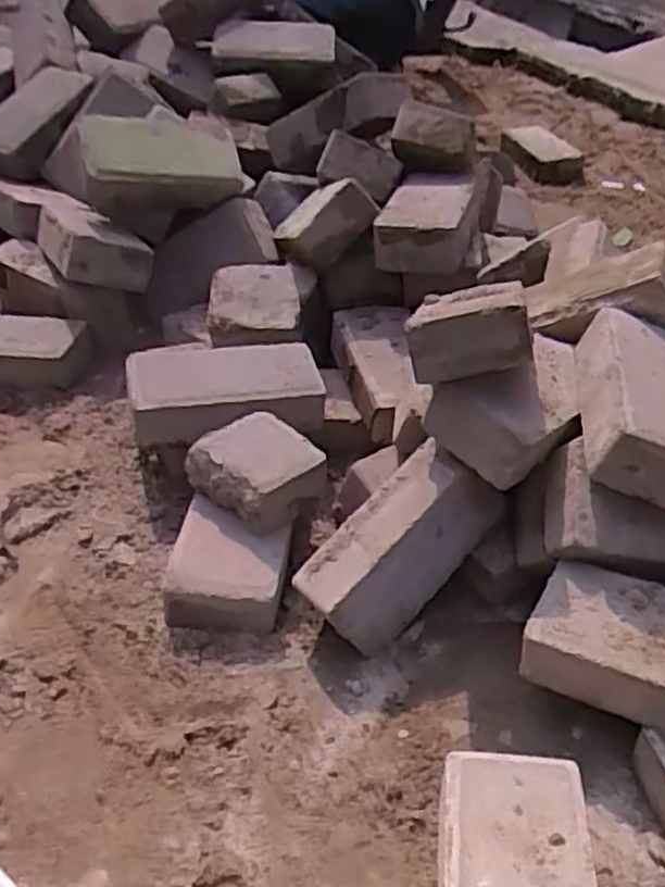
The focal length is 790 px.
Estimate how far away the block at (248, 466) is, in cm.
82.5
